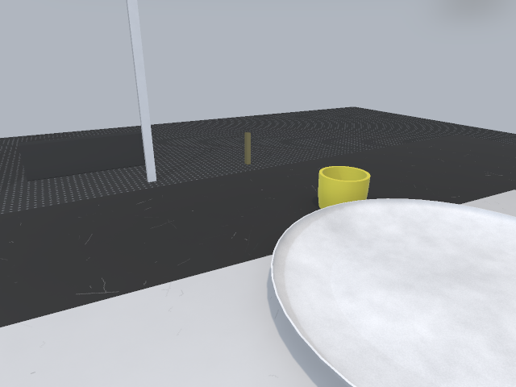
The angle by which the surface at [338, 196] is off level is 88°.
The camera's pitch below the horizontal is 22°.
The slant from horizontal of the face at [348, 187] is 90°.
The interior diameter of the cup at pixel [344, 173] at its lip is 0.050 m.
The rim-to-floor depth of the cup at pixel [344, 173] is 0.032 m.
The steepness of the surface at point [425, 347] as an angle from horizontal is 0°.
